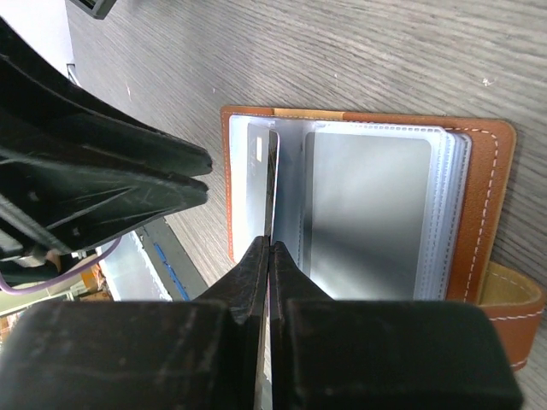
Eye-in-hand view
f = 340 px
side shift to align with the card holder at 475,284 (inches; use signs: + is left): -2.5
